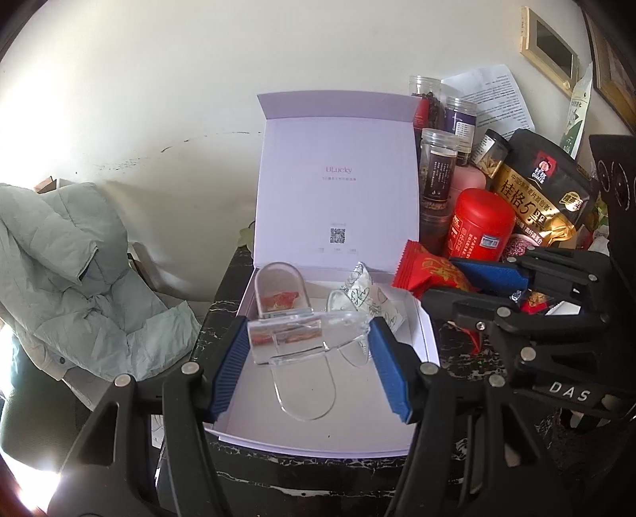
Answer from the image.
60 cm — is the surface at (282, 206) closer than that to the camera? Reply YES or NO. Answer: YES
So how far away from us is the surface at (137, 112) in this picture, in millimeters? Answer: About 402 mm.
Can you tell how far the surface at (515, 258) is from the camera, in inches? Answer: 4.5 in, roughly.
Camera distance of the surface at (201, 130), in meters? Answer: It's roughly 0.439 m from the lens.
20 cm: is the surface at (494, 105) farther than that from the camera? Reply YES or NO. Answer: YES
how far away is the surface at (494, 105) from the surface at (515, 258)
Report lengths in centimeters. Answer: My estimate is 42.2 cm.
